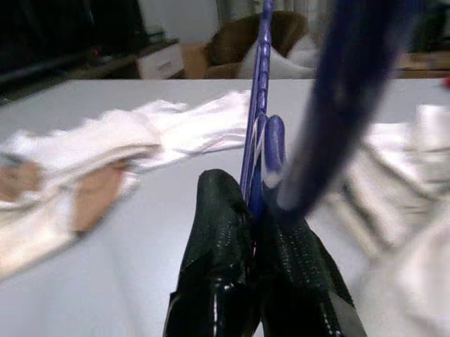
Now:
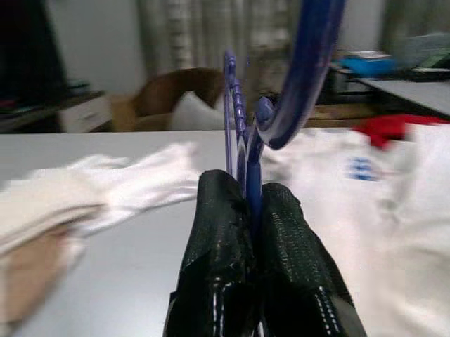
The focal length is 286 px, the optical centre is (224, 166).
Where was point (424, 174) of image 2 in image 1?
out of view
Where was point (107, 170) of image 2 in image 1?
[167, 115]
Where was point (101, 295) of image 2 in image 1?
[147, 224]
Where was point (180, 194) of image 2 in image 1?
[231, 141]
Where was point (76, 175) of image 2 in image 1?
[138, 117]
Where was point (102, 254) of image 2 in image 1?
[153, 190]
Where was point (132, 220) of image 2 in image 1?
[183, 163]
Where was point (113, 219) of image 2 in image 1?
[167, 159]
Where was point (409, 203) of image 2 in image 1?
out of view
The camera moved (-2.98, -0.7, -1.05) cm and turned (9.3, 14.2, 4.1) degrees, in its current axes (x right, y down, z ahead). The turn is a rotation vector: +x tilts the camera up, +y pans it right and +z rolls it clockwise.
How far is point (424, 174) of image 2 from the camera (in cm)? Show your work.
Same point in image 1: out of view, so can't triangulate
Depth ~ 28.0 cm
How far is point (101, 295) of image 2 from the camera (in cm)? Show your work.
Same point in image 1: (147, 224)
Lens distortion: small
With the camera's turn undone = (147, 224) rotated by (-9.3, -14.2, -4.1) degrees = (64, 293)
Shift in x = 64 - 101 = -37 px
Pixels from centre = 64 - 224 = -160 px
Depth = (focal length * move right - pixels from centre * move ahead) / shift = (286 * (-2.98) - (-160) * (-1.05)) / (-37) = (-852.28 - 168) / (-37) = -1020.28 / (-37) = 27.6 cm
